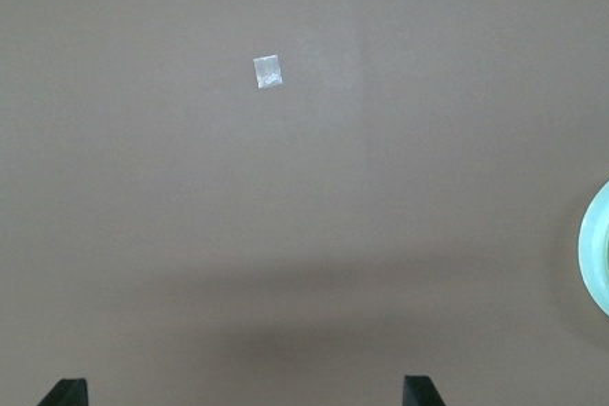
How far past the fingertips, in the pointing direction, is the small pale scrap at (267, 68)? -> Something like 0.373 m.
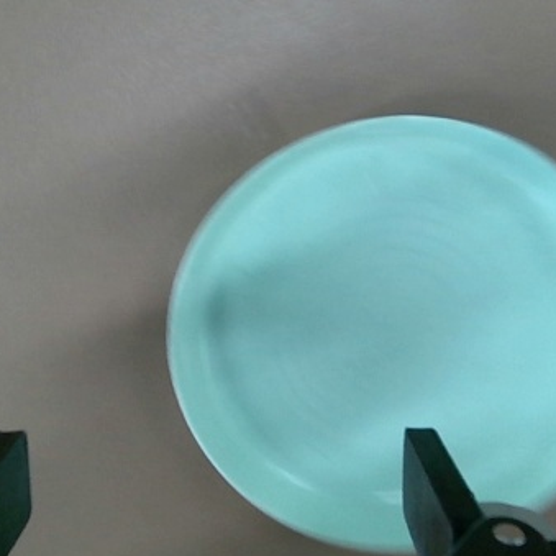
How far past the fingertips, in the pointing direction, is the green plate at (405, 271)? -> Something like 0.095 m.
